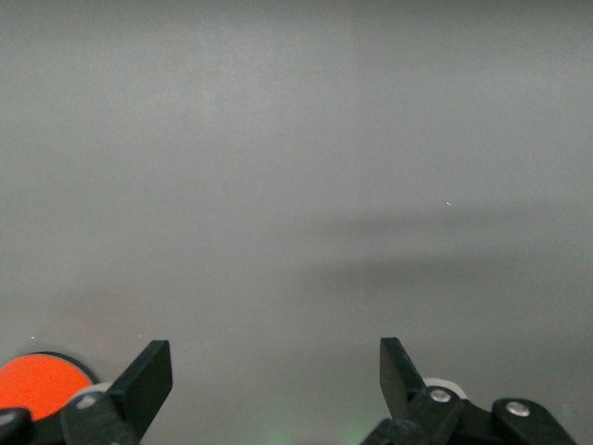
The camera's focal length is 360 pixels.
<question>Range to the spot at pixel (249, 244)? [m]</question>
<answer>0.566</answer>
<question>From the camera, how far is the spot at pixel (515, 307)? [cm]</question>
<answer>58.9</answer>
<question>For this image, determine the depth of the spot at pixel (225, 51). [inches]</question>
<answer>19.7</answer>
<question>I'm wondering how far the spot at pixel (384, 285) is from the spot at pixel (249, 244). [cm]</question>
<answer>22.7</answer>
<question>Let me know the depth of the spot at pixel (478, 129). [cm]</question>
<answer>52.2</answer>
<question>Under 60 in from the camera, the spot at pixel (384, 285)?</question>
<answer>yes</answer>
